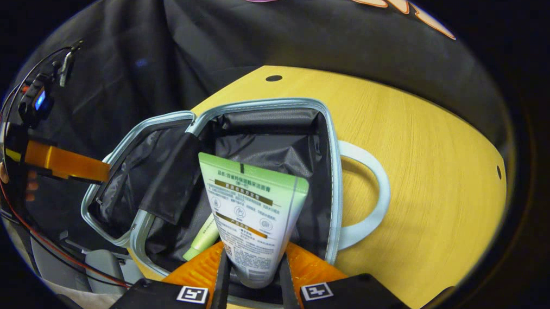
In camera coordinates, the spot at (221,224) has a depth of 8.5 centimetres.
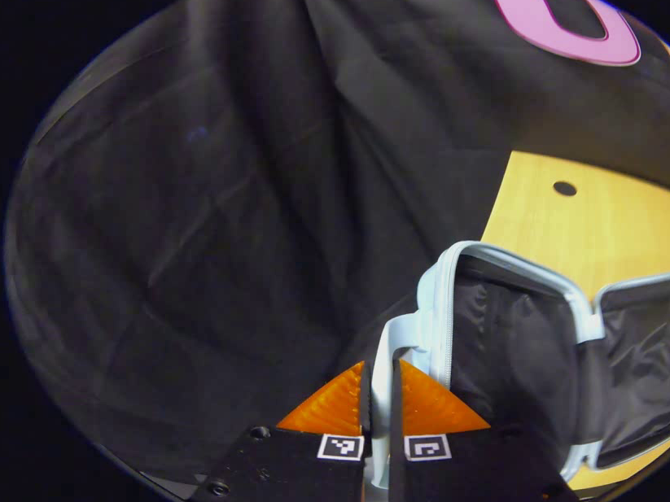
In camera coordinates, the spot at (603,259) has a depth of 22.3 centimetres.
